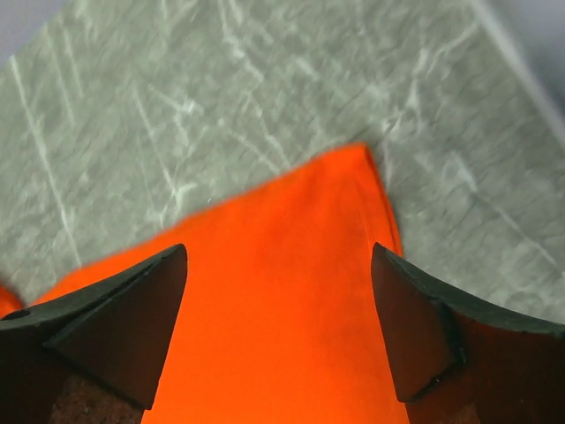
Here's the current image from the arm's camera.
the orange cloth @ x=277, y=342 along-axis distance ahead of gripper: 16 millimeters
